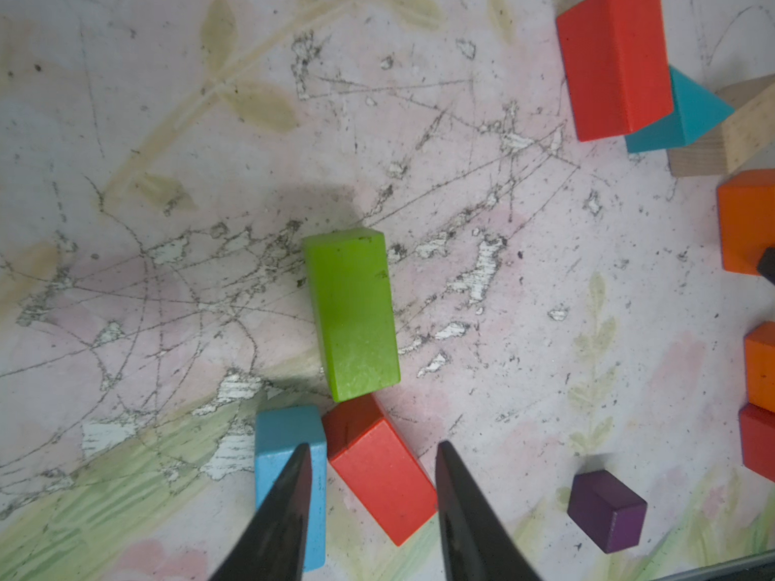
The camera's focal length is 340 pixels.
### How much length does the red brick @ [382, 478] have?
About 0.066 meters.

### What's the minimum gripper opening that fits around the red brick @ [382, 478]?
About 0.030 meters.

### What depth would a depth sensor at the camera report for the green brick @ [353, 316]?
About 0.134 meters.

### How far back from the lens is the red brick @ [382, 478]?
About 0.151 meters.

